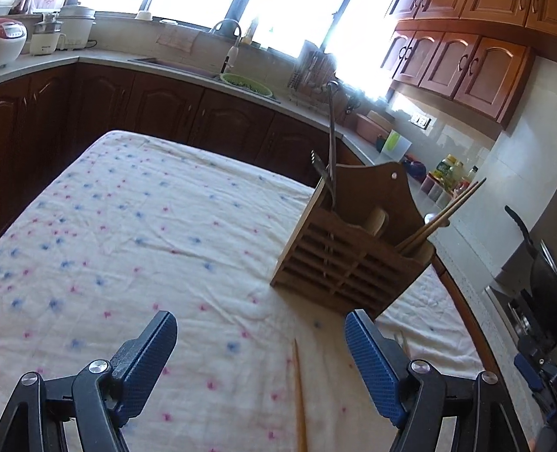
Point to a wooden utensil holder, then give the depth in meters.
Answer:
[352,257], 0.273 meters

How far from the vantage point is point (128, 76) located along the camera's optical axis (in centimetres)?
96.8

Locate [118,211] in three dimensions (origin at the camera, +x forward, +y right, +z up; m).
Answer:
(0.287, -0.195, 0.020)

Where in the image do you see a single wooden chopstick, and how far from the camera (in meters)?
(301, 426), 0.181 meters

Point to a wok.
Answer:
[549,292]

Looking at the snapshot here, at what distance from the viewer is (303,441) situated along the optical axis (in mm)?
170

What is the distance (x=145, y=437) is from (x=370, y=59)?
87.85 inches

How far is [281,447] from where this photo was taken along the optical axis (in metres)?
0.159

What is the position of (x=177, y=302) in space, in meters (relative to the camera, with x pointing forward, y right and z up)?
(0.231, -0.095, -0.072)

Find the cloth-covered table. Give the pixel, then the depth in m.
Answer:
(120, 236), 0.260 m

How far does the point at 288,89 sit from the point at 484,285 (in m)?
1.474

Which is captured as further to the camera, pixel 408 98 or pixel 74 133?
pixel 408 98

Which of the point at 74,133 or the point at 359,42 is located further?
the point at 359,42

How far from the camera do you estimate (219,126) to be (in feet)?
3.953

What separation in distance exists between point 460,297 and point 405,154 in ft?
3.939

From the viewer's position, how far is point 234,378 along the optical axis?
0.647ft

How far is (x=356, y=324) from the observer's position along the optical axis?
10.5cm

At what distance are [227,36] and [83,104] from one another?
3.159 feet

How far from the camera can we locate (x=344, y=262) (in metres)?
0.278

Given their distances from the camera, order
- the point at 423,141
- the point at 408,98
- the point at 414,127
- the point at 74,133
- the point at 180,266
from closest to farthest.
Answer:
the point at 180,266
the point at 74,133
the point at 423,141
the point at 414,127
the point at 408,98

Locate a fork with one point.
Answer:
(324, 166)

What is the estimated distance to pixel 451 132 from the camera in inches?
48.55

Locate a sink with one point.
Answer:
(185, 69)
